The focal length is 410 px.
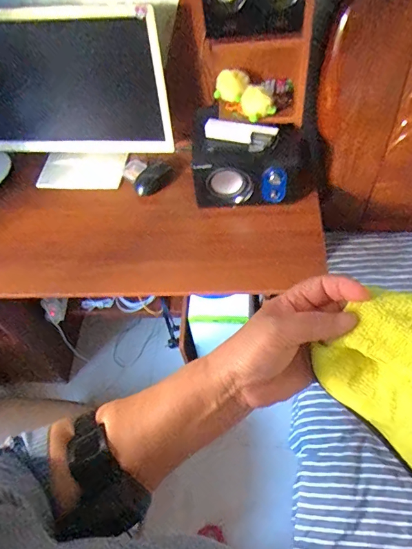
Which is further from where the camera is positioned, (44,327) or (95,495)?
(44,327)

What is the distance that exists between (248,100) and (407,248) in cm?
59.3

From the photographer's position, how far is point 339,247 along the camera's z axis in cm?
114.0

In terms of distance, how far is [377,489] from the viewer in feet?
2.66

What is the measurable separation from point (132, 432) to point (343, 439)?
0.66 metres

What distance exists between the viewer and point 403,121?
861mm

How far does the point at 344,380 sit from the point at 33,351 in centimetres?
129.4

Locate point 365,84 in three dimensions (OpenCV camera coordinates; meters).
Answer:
(0.321, -0.380, 0.828)

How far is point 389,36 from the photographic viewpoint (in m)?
0.77

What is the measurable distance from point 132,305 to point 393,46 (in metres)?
0.95

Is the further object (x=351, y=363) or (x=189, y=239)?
(x=189, y=239)

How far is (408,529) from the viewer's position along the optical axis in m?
0.78

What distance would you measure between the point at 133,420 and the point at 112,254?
25.35 inches

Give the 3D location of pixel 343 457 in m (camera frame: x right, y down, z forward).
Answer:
(0.285, 0.380, 0.858)

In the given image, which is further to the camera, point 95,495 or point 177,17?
point 177,17

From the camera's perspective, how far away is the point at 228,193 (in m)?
0.93

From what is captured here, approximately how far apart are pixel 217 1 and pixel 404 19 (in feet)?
1.10

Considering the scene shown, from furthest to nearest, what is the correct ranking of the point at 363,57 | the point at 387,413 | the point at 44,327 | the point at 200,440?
the point at 44,327 > the point at 363,57 > the point at 200,440 > the point at 387,413

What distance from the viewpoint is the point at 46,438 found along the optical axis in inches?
14.13

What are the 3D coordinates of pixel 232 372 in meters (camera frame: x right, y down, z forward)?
(0.021, 0.079, 0.331)

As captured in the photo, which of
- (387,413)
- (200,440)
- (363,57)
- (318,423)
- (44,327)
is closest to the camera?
(387,413)

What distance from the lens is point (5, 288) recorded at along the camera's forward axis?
0.92 meters

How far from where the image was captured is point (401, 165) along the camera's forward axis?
3.216 ft
